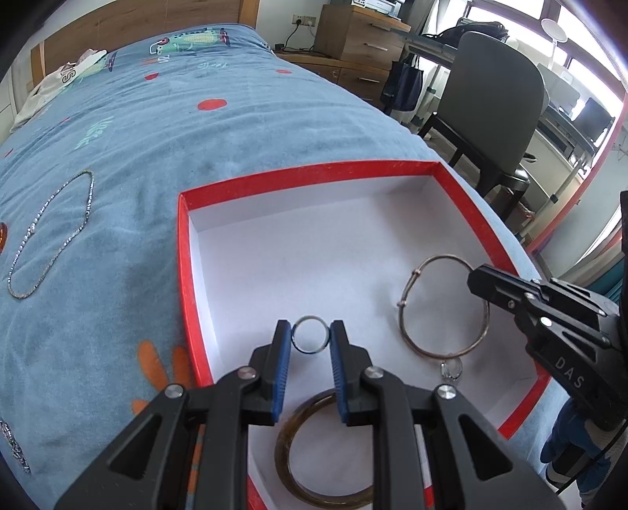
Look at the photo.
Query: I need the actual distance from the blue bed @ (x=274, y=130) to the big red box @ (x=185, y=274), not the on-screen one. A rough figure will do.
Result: ~203 mm
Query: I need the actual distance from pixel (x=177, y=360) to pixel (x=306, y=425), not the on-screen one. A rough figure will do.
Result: ~74 mm
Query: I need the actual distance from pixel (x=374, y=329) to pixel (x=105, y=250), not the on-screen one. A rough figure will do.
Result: ~190 mm
